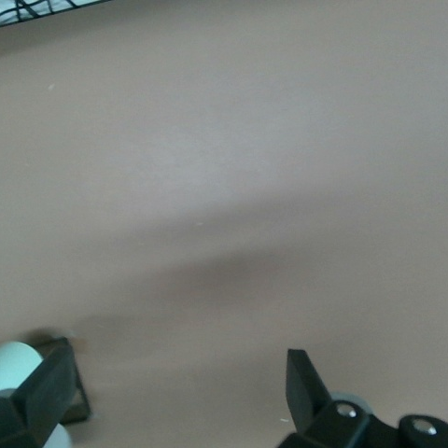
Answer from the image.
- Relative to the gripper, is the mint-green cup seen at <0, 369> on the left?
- Yes
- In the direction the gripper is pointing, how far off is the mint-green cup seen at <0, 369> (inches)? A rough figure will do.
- Approx. 10 inches
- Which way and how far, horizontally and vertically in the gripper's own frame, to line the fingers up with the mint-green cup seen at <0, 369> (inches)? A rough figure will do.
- Left: 9 inches, down: 5 inches
